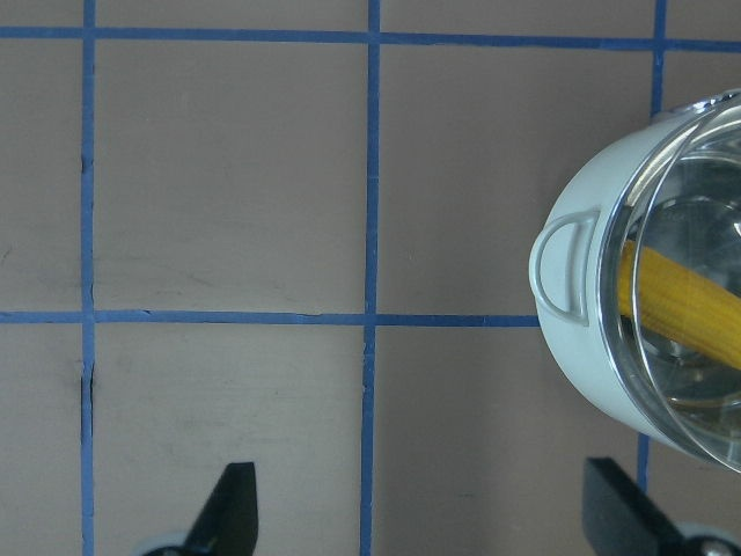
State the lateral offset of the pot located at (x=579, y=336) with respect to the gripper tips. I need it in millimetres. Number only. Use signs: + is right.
+124
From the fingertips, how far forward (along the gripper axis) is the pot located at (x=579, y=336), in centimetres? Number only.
19.5
